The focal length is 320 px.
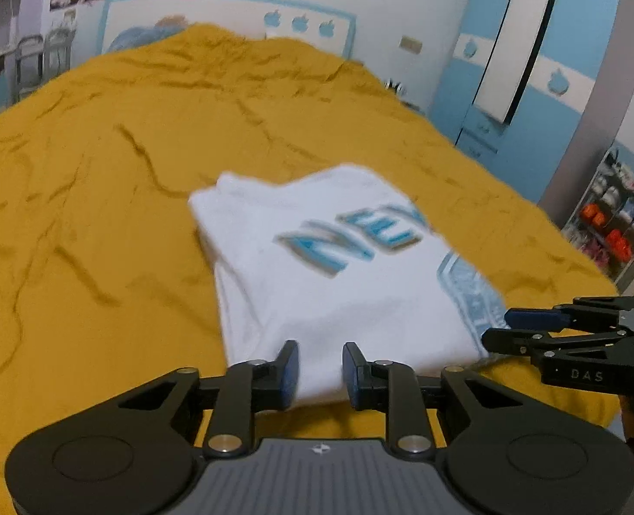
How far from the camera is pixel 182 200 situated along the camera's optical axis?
35.7 centimetres

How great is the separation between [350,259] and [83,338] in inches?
8.75

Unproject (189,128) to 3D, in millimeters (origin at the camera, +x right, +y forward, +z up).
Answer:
(-256, 575, 262)

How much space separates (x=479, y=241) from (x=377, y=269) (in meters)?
0.240

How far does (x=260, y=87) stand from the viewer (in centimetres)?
97.4

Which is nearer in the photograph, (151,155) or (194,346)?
(194,346)

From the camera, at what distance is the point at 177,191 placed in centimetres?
38.6

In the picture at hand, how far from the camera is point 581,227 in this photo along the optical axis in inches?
51.80

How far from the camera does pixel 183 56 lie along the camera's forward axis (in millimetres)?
1105

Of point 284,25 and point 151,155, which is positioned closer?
point 151,155

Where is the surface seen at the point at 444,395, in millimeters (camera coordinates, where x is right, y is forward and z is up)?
(41, 90, -44)

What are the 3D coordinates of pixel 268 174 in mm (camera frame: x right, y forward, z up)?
(-73, 475, 126)

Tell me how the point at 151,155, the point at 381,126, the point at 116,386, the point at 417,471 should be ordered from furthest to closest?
the point at 381,126 > the point at 151,155 > the point at 116,386 > the point at 417,471

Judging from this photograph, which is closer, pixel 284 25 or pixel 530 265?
pixel 530 265

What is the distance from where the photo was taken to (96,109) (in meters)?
0.611

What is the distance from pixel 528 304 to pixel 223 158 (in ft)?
1.588

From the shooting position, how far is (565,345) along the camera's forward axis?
0.140 m

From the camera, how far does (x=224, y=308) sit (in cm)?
21.4

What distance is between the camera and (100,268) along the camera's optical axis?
0.230 m

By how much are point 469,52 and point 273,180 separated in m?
2.034

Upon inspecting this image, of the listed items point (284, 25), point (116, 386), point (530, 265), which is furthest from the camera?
point (284, 25)

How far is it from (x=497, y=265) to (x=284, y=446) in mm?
389

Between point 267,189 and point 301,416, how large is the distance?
0.880ft
